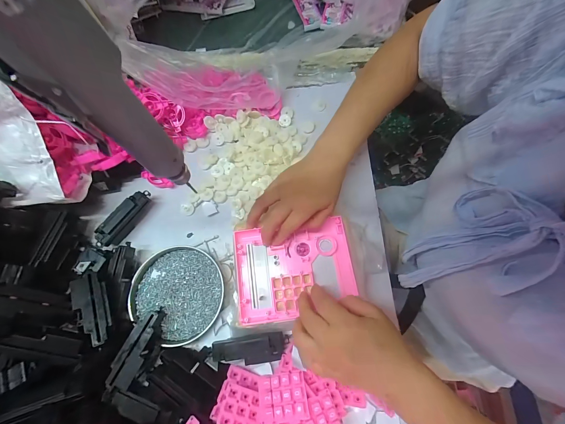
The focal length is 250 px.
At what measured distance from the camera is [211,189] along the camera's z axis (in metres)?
0.428

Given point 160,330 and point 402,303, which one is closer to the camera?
point 160,330

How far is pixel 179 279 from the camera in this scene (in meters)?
0.374

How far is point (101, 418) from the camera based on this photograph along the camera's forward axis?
0.299 metres

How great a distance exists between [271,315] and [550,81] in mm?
372

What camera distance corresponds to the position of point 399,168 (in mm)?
677

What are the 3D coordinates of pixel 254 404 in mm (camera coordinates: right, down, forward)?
(-35, 238, 308)

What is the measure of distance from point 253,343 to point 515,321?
277mm

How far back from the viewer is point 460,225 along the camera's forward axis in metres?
0.267

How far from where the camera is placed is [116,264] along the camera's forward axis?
1.215ft

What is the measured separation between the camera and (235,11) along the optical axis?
0.552m

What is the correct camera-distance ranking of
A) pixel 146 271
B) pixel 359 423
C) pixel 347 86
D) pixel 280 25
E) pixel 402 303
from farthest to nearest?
pixel 280 25 > pixel 347 86 > pixel 402 303 > pixel 146 271 > pixel 359 423

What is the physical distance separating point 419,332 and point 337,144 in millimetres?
342

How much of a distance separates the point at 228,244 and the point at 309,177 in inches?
6.80

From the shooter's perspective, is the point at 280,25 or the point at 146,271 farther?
the point at 280,25

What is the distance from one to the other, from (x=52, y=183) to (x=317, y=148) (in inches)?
14.60

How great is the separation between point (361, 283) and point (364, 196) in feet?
0.475

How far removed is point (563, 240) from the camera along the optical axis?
18.4 centimetres

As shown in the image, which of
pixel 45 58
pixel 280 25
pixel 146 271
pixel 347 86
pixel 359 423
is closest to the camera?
pixel 45 58

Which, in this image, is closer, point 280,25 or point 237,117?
point 237,117

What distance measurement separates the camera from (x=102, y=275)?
36.7 centimetres

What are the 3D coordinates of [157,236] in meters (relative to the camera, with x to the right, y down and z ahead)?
(-0.209, 0.041, 0.415)

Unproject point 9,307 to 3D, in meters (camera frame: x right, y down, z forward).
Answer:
(-0.326, 0.114, 0.298)
